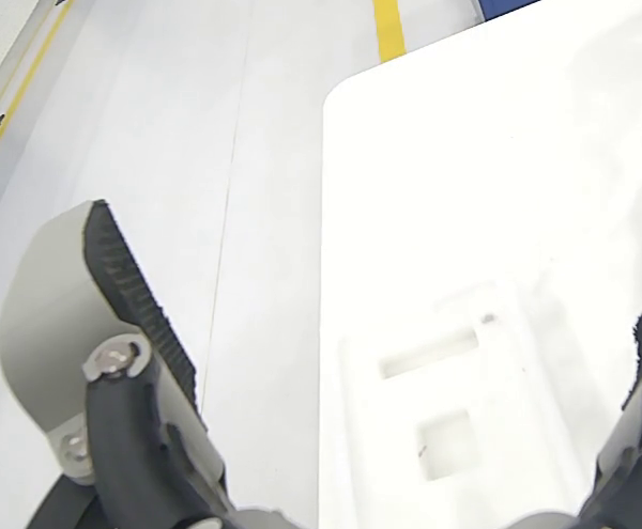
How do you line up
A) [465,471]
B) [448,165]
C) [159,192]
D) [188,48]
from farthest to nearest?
[188,48]
[159,192]
[448,165]
[465,471]

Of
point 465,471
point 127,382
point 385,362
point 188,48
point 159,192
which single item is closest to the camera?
point 127,382

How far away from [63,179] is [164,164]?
65.1 centimetres

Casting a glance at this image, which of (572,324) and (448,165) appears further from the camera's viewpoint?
(448,165)

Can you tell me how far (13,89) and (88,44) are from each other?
0.616 m

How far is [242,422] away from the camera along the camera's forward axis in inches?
52.88

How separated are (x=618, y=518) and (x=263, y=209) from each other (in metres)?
1.639

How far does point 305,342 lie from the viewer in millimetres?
1354

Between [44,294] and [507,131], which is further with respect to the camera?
[507,131]

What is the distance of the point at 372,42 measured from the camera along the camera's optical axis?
1.822 m

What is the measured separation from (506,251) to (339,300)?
194mm

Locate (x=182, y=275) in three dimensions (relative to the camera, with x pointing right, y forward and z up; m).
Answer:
(-0.435, 1.729, -0.031)

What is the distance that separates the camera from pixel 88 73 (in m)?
2.977

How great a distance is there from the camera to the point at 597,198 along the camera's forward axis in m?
0.483

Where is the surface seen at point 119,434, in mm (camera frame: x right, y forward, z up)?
(-30, 84, -25)

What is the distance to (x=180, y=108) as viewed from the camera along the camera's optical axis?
7.453 feet

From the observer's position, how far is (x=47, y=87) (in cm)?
317.5

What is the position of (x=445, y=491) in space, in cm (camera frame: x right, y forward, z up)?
(9.8, 40.8, -18.0)

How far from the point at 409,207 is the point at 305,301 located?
83.9cm

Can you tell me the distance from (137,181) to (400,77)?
5.413 ft

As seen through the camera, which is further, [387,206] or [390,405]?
[387,206]

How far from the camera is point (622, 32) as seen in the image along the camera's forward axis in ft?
1.830

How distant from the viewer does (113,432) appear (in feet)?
0.276
